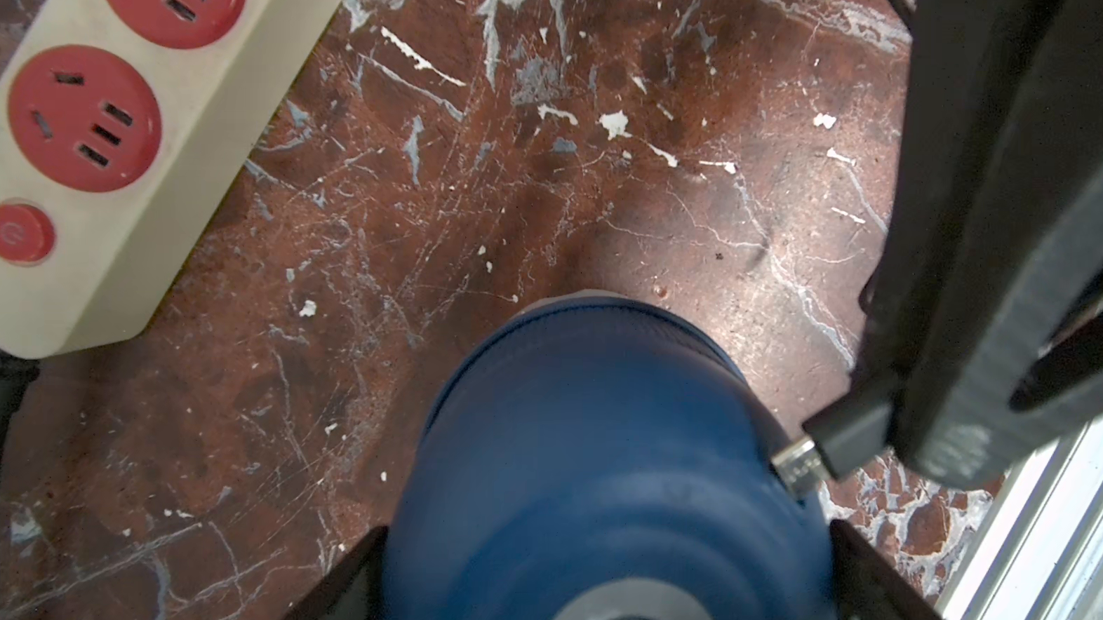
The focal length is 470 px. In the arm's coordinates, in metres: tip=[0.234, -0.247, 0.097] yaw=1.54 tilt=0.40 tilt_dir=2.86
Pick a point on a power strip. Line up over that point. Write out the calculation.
Power strip: at (60, 247)
Where the gripper would land: (602, 548)
Gap right in the picture ~ -0.148 m
Gap up in the picture ~ 0.056 m
Picture right, in the arm's axes = (cos(yaw), sin(yaw)) = (cos(1.54), sin(1.54)) = (0.031, 1.000)
Picture up, in the arm's axes = (-sin(yaw), cos(yaw)) = (-1.000, 0.031)
Move = gap right * picture right + gap up * picture up = -0.148 * (0.031, 1.000) + 0.056 * (-1.000, 0.031) = (-0.061, -0.146) m
Goal = tip + move = (0.234, -0.247) + (-0.061, -0.146) = (0.173, -0.393) m
Distance to move = sqrt((-0.061)**2 + (-0.146)**2) = 0.158 m
Lined up before moving (within 0.02 m)? 0.158 >= 0.02, so no
